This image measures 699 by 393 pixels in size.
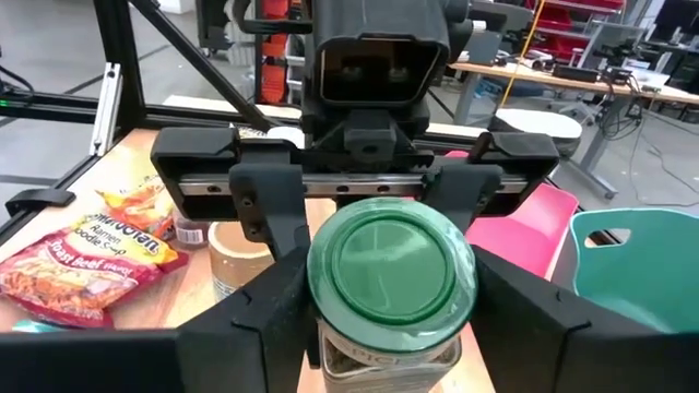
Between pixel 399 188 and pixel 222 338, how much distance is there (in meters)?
0.129

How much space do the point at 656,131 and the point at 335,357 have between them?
5431 millimetres

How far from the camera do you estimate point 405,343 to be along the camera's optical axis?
82mm

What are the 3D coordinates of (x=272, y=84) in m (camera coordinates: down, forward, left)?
(-0.789, 2.468, 0.556)

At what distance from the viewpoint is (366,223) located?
0.097 meters

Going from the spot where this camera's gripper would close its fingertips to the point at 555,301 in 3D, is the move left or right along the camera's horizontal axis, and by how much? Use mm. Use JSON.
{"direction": "right", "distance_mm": 29}

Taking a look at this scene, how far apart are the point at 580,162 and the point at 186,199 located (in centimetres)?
345.0

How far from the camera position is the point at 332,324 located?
0.085m

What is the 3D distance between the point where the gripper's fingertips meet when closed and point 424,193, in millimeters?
64

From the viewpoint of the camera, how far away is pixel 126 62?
21.77 inches

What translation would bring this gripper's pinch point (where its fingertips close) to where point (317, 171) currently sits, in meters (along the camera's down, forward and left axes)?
(-0.030, 0.057, 0.027)

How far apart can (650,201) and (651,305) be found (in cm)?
288.0

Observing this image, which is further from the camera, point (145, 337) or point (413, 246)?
point (413, 246)

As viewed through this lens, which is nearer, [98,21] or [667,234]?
[667,234]

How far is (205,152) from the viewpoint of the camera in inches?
5.61

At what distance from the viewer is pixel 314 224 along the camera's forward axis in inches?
17.90

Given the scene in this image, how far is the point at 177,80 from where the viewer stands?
3.144 meters

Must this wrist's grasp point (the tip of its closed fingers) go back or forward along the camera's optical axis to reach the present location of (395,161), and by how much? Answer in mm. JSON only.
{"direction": "forward", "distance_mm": 55}

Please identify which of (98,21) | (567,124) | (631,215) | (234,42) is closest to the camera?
(631,215)

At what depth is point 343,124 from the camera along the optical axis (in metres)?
0.158

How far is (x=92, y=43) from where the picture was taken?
12.024ft

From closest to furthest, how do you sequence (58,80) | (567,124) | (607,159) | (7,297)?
(7,297), (567,124), (58,80), (607,159)

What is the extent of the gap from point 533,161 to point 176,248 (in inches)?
14.19

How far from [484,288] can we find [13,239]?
47.0 cm

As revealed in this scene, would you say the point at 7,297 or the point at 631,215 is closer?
the point at 7,297

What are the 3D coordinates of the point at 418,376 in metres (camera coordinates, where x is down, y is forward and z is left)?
(0.053, 0.105, -0.020)

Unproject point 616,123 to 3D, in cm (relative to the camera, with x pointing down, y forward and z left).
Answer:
(-57.7, 275.2, -208.2)
